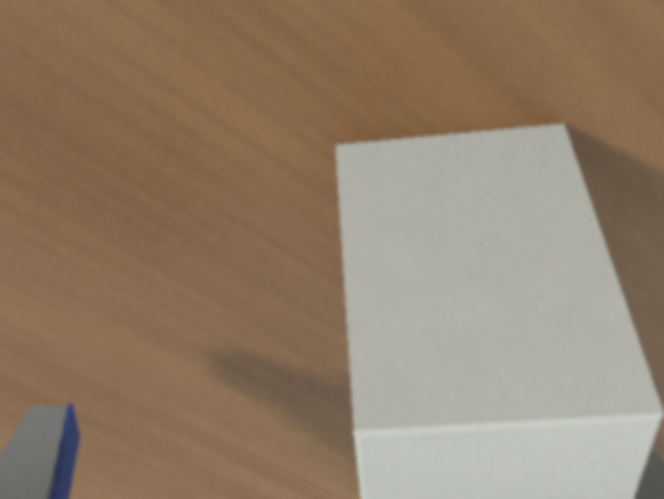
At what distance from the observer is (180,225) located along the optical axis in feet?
0.424

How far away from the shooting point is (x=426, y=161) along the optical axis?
4.54 inches

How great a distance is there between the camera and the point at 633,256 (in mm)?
138

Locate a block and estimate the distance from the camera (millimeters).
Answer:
(487,356), 94 millimeters

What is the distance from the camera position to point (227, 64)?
11.0cm

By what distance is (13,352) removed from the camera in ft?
0.490
